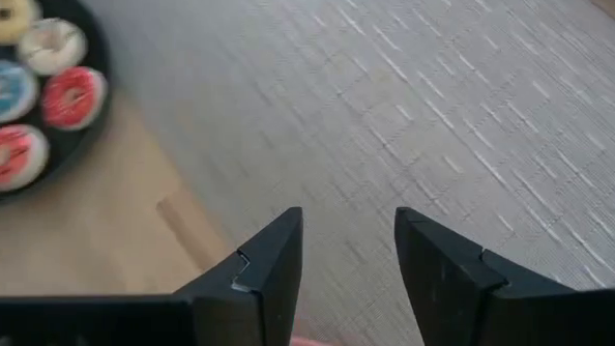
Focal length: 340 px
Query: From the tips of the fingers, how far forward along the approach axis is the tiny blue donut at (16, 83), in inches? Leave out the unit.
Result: 7.3
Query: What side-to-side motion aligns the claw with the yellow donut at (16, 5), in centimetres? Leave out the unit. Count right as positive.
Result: -27.0
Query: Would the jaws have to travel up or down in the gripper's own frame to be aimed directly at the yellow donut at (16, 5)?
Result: up
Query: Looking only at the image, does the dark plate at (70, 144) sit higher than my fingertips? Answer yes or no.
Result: Yes.
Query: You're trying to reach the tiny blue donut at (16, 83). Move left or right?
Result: left
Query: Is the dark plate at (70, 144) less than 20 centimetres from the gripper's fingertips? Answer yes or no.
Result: No.
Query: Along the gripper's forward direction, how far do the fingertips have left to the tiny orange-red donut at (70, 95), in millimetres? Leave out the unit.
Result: 176
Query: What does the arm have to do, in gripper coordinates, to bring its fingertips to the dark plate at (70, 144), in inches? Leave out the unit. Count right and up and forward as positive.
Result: [-8.6, -0.8, 6.6]
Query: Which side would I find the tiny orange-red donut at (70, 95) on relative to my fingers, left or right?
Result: left
